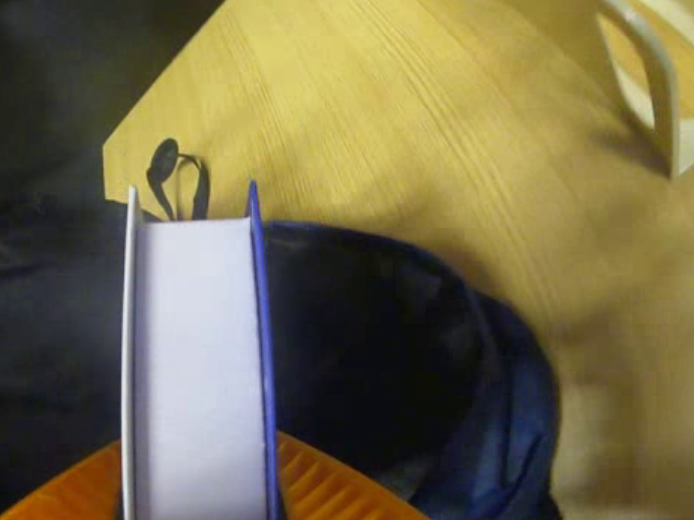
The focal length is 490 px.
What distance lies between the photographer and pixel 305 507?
101 mm

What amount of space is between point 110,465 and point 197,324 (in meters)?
0.05

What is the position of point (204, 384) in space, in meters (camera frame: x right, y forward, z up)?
(-0.034, 0.112, -0.036)

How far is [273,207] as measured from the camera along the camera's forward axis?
38.2 centimetres

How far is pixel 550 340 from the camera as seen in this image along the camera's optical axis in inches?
9.72

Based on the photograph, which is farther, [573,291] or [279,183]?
[279,183]

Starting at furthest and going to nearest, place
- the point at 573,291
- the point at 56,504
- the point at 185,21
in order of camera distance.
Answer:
the point at 185,21, the point at 573,291, the point at 56,504

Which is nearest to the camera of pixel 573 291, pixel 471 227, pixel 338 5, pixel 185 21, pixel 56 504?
pixel 56 504

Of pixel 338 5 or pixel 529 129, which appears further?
pixel 338 5

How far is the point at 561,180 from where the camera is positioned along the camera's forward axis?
0.837 ft

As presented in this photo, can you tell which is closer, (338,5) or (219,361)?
(219,361)

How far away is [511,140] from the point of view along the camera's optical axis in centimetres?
27.3

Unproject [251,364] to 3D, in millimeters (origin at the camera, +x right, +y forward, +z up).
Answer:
(-23, 117, -30)

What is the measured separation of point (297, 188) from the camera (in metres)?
0.37

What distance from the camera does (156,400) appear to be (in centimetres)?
10.7

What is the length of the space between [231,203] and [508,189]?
24.5cm

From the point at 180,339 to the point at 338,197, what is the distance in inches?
9.61

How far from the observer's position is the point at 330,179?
35.1 cm

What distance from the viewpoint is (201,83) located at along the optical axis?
1.506ft

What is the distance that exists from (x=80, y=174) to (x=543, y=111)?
1.902ft

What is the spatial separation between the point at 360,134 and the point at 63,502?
31.3 centimetres

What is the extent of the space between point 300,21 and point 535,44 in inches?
8.75

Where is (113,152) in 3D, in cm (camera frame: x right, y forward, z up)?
(-30.2, 55.7, 16.3)
